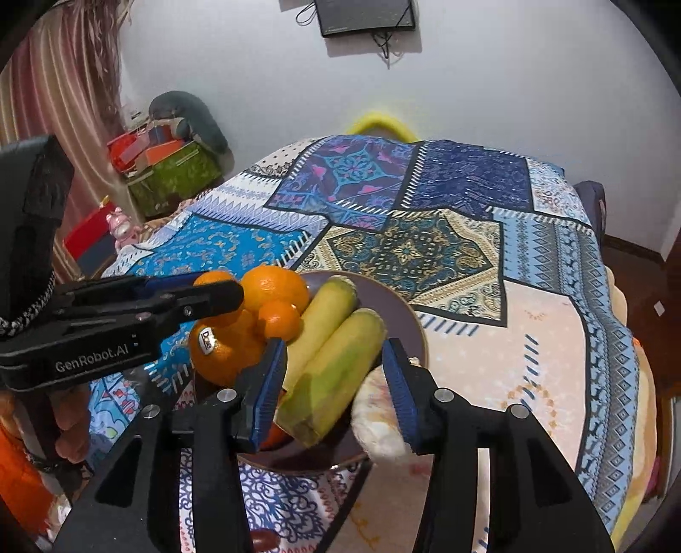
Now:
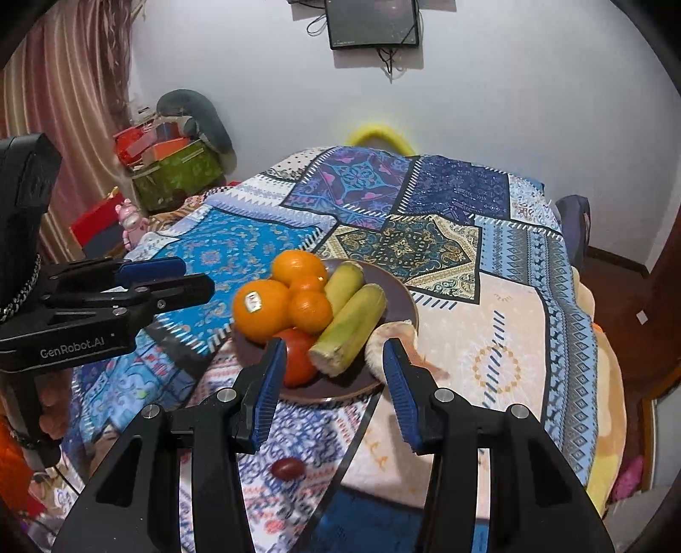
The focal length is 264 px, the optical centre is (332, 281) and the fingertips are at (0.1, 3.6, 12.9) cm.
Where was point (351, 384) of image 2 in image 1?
[335, 450]
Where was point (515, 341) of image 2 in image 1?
[551, 375]
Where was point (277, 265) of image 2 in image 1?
[246, 287]
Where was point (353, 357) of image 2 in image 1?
[334, 423]
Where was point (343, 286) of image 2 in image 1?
[327, 312]
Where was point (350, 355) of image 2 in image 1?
[329, 421]
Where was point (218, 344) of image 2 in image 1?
[181, 383]
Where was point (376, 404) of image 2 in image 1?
[366, 474]
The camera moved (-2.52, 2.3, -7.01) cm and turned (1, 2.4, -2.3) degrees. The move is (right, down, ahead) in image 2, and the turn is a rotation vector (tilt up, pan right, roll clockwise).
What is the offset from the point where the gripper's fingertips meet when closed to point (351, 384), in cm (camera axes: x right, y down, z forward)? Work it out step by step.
Match in image 1: (335, 450)
Lens distortion: too large to triangulate
Depth by eye ≈ 21.1 cm
Right of the camera ≈ 1.6 cm
Down from the camera ≈ 8.7 cm
Offset = (right, down, depth) - fingertips = (1.6, 8.7, 21.1) - (0.1, 3.6, 12.9) = (1.5, 5.1, 8.2) cm
Is that point where the fingertips would close? no
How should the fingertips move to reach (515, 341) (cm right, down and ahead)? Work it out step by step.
Match in image 1: (551, 375)
Lens distortion: too large to triangulate
Depth by eye ≈ 22.4 cm
Right of the camera ≈ 19.3 cm
Down from the camera ≈ 6.3 cm
Offset = (right, down, depth) - fingertips = (19.3, 6.3, 22.4) - (0.1, 3.6, 12.9) = (19.2, 2.7, 9.5) cm
Is that point where the fingertips would close? no
